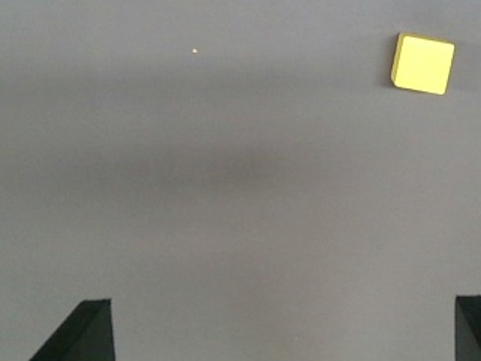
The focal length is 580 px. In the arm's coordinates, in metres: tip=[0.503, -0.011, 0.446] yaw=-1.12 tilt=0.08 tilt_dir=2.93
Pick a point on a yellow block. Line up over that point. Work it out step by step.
Yellow block: pixel (423, 63)
Spot straight below the gripper: (329, 76)
Offset right in the picture ≈ 0.091 m
Offset up in the picture ≈ 0.018 m
Picture right, in the arm's axes = (cos(yaw), sin(yaw)) = (cos(-1.12), sin(-1.12)) = (0.436, -0.900)
Picture up, in the arm's axes = (-sin(yaw), cos(yaw)) = (0.900, 0.436)
Move = offset right · picture right + offset up · picture up = 0.091 · (0.436, -0.900) + 0.018 · (0.900, 0.436) = (0.056, -0.074) m
Target = tip + move = (0.503, -0.011) + (0.056, -0.074) = (0.559, -0.085) m
Distance to move = √(0.056² + (-0.074)²) = 0.093 m
Lined up before moving (within 0.02 m)? 0.093 ≥ 0.02, so no
